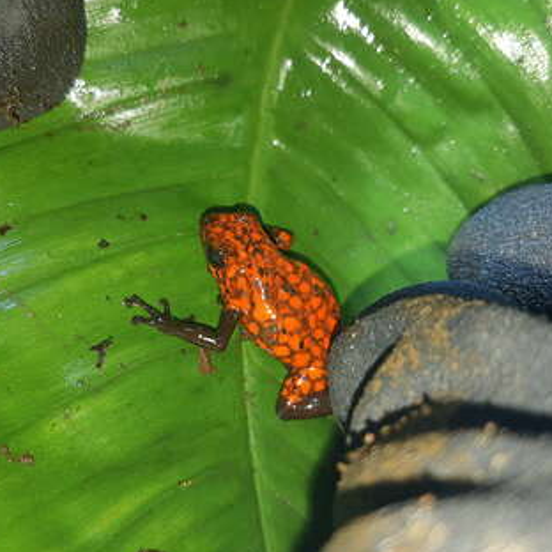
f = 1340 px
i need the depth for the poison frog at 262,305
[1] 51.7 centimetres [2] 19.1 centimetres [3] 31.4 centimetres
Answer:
[2] 19.1 centimetres
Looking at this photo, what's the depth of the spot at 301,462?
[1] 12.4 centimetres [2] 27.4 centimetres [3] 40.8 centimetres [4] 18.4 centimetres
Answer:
[4] 18.4 centimetres
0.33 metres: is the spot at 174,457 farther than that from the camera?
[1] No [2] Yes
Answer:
[1] No
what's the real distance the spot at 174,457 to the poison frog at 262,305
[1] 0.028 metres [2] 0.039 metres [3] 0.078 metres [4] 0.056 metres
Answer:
[1] 0.028 metres
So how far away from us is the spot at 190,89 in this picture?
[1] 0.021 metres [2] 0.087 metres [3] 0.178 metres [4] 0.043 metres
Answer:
[3] 0.178 metres
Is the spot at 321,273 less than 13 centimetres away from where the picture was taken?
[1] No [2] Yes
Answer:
[1] No
